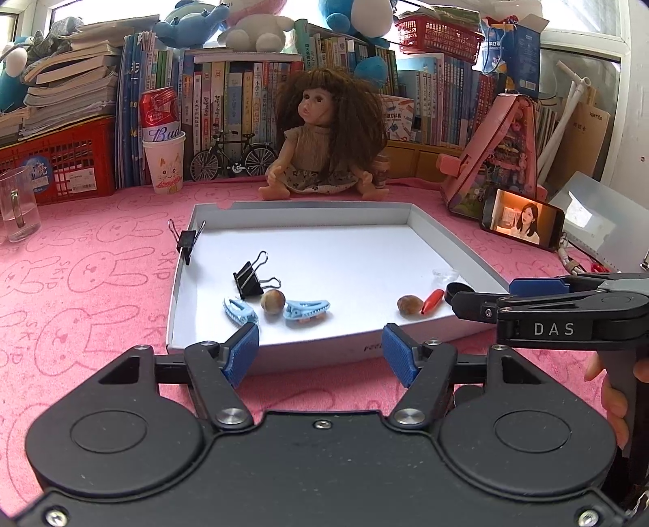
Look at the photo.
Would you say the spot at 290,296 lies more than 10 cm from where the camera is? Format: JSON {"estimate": true}
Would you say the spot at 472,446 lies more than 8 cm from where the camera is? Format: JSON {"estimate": false}
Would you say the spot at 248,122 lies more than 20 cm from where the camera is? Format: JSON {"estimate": true}
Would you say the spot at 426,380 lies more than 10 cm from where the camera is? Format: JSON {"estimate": false}
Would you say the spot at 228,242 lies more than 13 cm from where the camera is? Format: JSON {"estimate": true}
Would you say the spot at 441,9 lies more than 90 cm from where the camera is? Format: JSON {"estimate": false}
